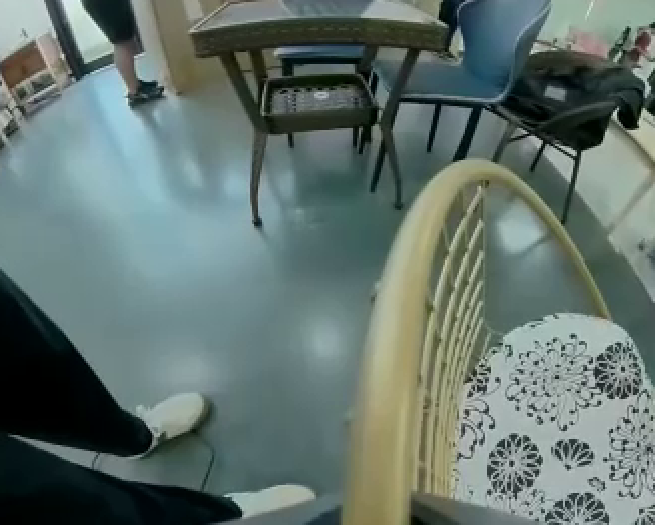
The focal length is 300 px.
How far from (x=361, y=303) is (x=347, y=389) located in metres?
0.287

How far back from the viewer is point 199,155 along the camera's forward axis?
157.1 centimetres

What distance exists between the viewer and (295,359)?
0.859 m

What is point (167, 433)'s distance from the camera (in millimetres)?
697

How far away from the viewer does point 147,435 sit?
0.672 meters

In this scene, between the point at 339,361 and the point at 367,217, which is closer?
the point at 339,361

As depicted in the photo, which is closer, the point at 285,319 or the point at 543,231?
the point at 285,319

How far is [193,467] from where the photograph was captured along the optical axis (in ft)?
2.242

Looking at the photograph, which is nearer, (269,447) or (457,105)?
(269,447)

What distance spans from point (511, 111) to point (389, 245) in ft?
2.189

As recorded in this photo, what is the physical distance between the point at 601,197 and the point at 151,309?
2.649 metres

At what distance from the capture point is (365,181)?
135.0 cm

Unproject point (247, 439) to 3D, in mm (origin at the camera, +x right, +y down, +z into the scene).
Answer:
(-235, 459, 724)

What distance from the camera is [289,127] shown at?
3.351ft

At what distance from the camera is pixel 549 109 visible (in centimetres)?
93.4

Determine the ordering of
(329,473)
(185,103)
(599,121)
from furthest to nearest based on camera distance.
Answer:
(185,103) > (599,121) > (329,473)

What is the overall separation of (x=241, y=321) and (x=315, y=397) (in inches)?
13.53

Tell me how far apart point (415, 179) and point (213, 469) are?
134.0 cm

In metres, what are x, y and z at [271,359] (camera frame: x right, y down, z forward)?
(-0.171, 0.276, 0.864)

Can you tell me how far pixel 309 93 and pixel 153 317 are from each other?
988 mm

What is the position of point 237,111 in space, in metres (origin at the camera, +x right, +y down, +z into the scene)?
(-0.550, -0.916, 1.852)

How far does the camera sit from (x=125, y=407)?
0.801 metres

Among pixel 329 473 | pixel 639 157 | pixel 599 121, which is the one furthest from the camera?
pixel 639 157
